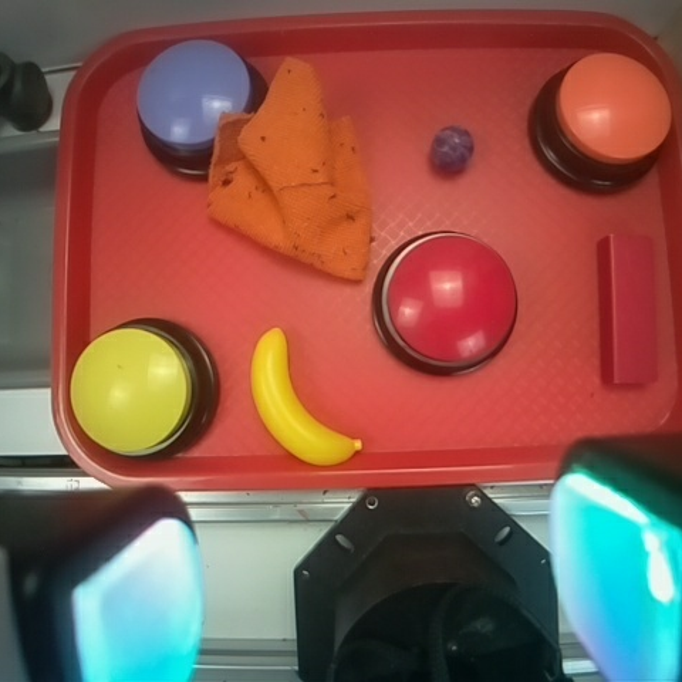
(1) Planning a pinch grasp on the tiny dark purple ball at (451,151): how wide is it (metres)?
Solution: 0.024
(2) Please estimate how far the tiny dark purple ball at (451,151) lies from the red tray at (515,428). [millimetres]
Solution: 173
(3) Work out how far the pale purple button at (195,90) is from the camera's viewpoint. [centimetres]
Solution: 27.5
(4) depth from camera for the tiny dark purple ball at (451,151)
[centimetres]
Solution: 27.8
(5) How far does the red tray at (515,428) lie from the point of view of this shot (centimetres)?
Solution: 28.8
